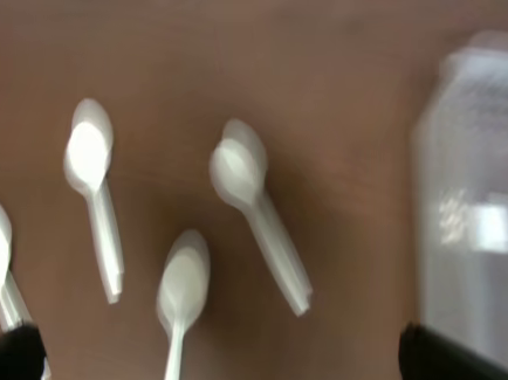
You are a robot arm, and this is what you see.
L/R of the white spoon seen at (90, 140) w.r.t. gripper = left
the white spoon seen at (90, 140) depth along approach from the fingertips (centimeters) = 28.3
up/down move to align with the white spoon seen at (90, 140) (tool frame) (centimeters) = down by 2.7
